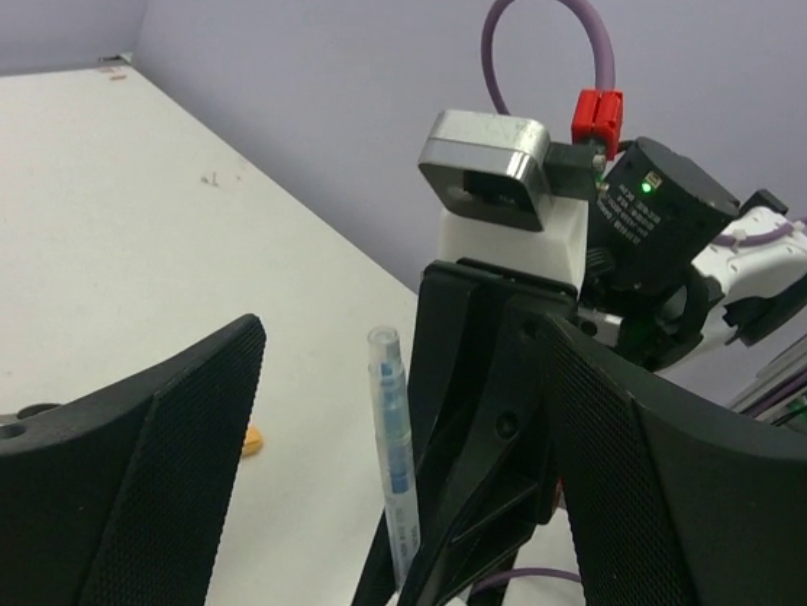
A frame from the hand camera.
Give me the fingertip distance to the pen. Around 0.8 cm.
